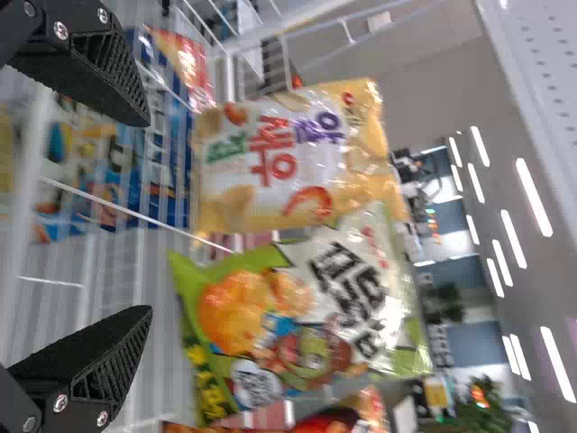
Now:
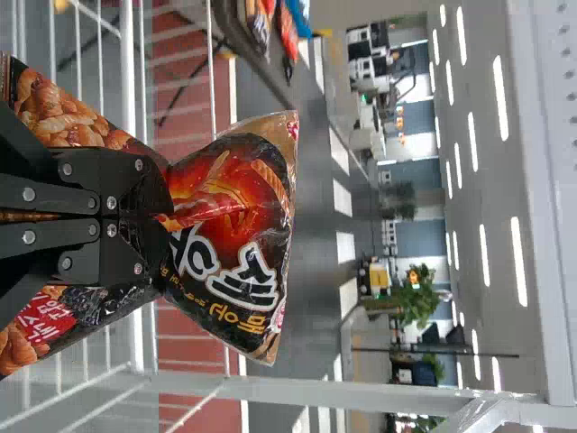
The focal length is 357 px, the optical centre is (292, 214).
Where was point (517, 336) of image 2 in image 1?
out of view
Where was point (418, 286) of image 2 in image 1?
[485, 404]
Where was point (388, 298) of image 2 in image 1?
[451, 420]
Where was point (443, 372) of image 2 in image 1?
out of view
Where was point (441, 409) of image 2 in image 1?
out of view
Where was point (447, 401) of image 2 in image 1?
out of view
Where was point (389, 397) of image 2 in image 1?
out of view
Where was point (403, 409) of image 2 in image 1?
out of view
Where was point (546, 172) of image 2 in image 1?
out of view
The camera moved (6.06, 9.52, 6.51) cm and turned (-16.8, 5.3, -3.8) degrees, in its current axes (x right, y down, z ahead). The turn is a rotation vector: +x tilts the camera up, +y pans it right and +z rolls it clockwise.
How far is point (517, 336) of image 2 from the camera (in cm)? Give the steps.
Same point in image 1: out of view, so can't triangulate
Depth ≈ 468.5 cm
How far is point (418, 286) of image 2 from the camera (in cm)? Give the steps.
Same point in image 1: (485, 404)
Lens distortion: small
With the camera's turn undone = (485, 404) rotated by (16.8, -5.3, 3.8) degrees = (419, 289)
Parallax in y = 289 − 286 = 3 px, too small to triangulate
Depth ≈ 691.6 cm
